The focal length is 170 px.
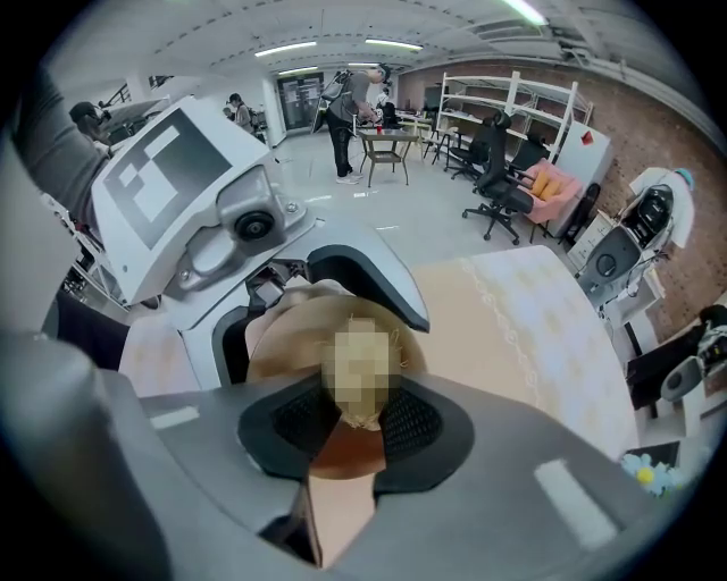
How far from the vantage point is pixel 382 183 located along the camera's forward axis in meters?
2.190

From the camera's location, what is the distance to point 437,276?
0.213 metres

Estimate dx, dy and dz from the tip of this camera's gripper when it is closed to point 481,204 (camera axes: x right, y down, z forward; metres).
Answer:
(1.475, -1.021, 1.651)

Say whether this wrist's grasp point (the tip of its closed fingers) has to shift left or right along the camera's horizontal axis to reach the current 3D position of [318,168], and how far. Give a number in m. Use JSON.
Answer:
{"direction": "left", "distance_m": 0.758}

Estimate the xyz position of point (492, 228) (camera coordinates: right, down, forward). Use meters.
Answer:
(1.462, -0.613, 1.604)

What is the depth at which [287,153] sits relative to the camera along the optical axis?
11.643 feet

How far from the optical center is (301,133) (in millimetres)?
5200

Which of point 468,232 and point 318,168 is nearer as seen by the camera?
point 468,232

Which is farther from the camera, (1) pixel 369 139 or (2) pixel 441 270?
(1) pixel 369 139

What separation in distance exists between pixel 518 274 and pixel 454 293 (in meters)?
0.135

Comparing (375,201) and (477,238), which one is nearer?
(477,238)

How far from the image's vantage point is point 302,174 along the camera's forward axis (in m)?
2.556

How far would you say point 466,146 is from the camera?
7.958ft

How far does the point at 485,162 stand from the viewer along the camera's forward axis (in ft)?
6.669

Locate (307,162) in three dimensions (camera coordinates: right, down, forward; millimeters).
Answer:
(-1087, -2389, 2903)

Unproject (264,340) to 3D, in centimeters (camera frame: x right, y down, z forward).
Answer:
(-7.3, 4.3, 11.4)

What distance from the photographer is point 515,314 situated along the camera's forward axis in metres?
0.175

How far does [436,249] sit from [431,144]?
3.575 meters

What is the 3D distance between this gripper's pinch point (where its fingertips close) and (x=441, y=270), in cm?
17.5

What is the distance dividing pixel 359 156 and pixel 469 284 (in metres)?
3.722

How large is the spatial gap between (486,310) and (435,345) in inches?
3.37

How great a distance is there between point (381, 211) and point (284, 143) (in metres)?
5.408

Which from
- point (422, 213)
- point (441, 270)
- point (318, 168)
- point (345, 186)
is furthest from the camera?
point (318, 168)

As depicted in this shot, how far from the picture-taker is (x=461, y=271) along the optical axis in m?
0.218

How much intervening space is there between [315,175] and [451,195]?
2.104 m

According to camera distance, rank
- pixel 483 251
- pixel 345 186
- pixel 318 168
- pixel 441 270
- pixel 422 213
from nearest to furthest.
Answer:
1. pixel 441 270
2. pixel 483 251
3. pixel 422 213
4. pixel 345 186
5. pixel 318 168
